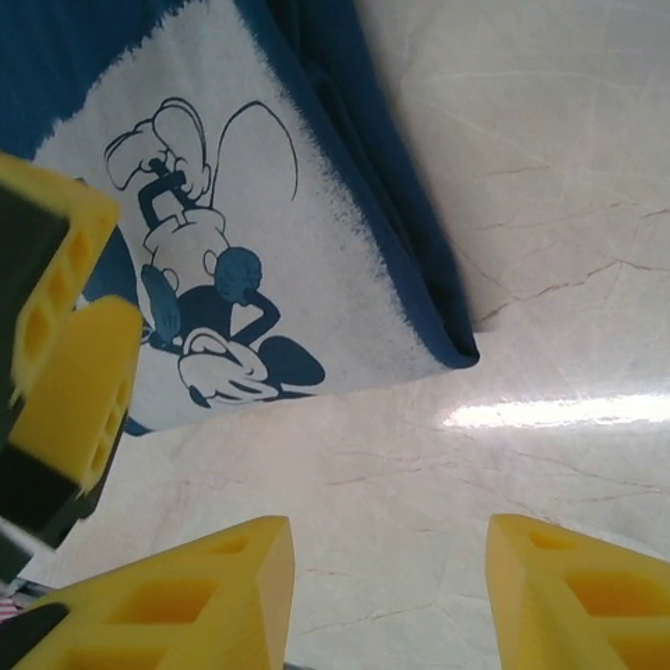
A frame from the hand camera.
Is the folded shirt @ 288,237 at a distance of less than 7 cm from the tips of the gripper fingers? (Y/N)
N

